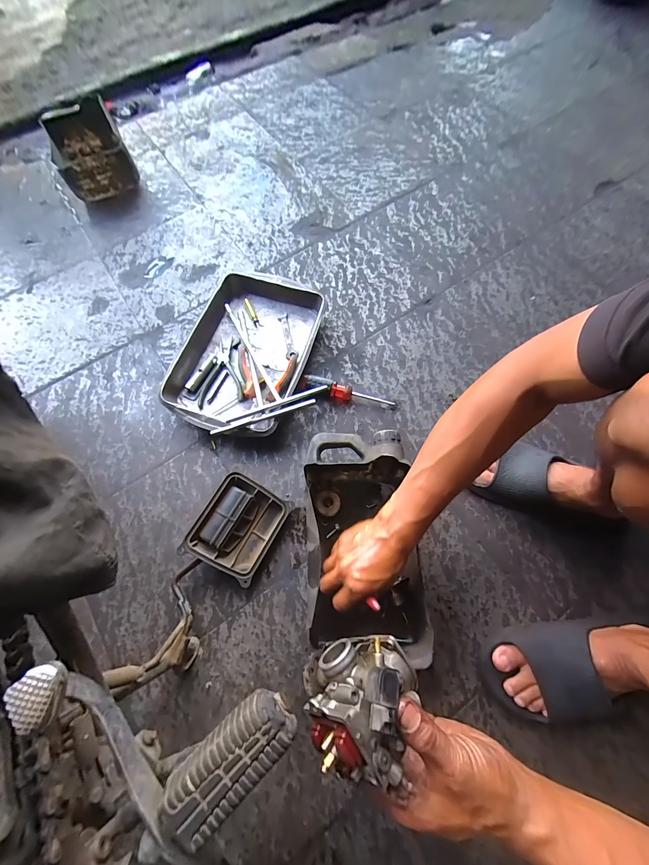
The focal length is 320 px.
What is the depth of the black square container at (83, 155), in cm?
85.6
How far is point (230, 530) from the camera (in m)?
0.508
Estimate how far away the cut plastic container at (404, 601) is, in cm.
50.1
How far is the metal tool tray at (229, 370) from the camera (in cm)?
65.3
